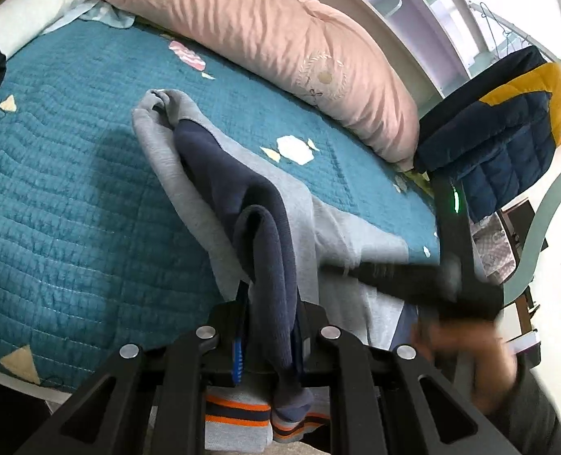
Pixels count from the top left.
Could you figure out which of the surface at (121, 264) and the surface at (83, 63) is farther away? Of the surface at (121, 264) and the surface at (83, 63), the more remote from the camera is the surface at (83, 63).
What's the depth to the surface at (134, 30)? Along the camera's viewing axis, the surface at (134, 30) is 31.8 centimetres out.
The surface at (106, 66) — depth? The surface at (106, 66) is at a depth of 24.4 centimetres.
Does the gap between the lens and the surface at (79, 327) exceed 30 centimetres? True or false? False
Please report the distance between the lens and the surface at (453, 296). The estimated depth of the surface at (453, 296) from the camera is 12.2 centimetres.
